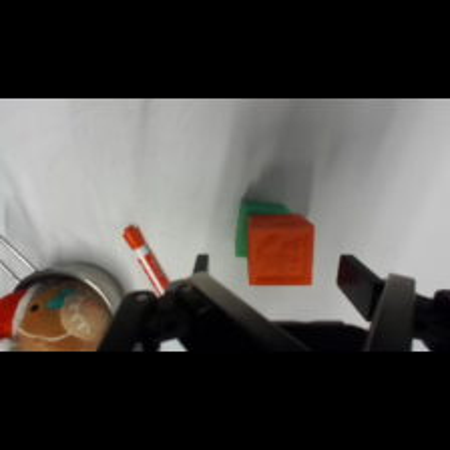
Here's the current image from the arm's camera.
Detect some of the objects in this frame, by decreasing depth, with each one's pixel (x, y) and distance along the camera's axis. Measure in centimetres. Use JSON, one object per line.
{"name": "red marker", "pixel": [133, 236], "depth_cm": 30.7}
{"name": "metal pot", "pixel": [87, 274], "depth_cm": 30.0}
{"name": "green cube block", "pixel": [248, 207], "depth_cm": 26.9}
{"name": "gingerbread plush toy", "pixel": [57, 316], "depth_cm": 26.7}
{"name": "orange cube block", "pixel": [280, 248], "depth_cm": 20.7}

